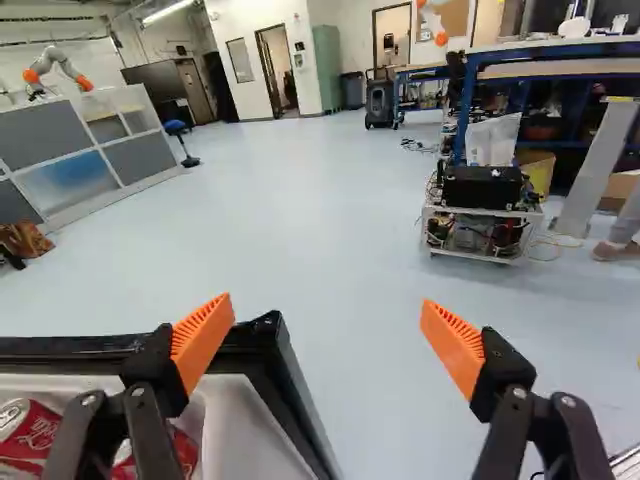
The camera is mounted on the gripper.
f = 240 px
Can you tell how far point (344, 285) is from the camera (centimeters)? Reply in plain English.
The estimated depth of point (344, 285) from the camera is 138.9cm.

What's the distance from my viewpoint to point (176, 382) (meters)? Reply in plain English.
The camera is separated from point (176, 382) by 0.114m.

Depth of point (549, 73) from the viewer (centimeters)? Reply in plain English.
Seen from the camera, point (549, 73) lies at a depth of 139.7cm.

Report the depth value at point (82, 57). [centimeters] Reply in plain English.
The distance from the camera to point (82, 57) is 604.8cm.

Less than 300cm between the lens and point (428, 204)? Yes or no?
yes

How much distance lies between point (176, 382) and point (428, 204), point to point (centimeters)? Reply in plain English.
Point (428, 204) lies at a distance from point (176, 382) of about 134.5cm.

